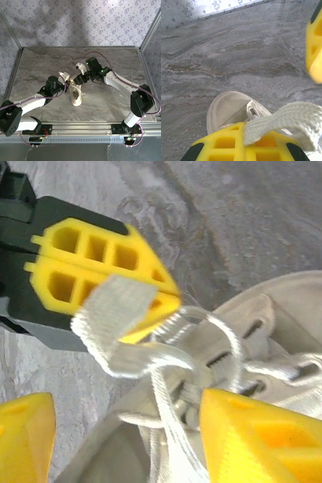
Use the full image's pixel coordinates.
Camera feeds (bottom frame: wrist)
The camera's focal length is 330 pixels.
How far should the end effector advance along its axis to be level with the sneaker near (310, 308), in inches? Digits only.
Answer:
3.9
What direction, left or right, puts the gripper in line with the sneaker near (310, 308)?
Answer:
right
